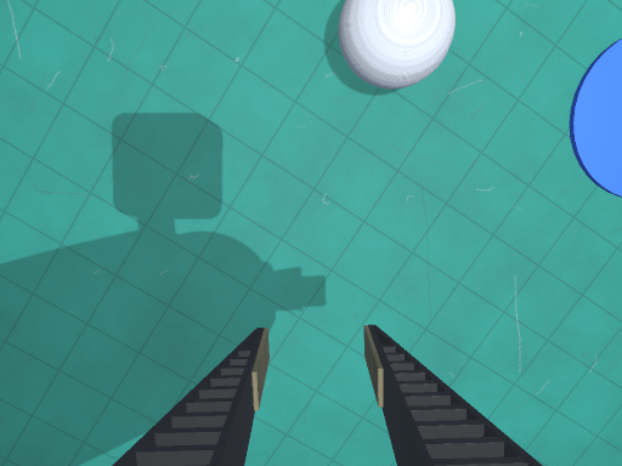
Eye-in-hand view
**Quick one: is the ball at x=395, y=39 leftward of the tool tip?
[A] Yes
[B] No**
B

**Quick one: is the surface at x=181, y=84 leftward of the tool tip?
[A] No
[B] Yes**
B

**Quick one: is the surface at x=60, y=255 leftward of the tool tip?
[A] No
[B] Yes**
B

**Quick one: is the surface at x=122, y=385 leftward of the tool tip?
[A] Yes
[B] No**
A

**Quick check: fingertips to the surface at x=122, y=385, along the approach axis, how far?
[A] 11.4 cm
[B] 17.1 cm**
A

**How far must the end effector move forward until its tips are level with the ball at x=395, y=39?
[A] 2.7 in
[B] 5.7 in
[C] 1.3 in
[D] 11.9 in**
A

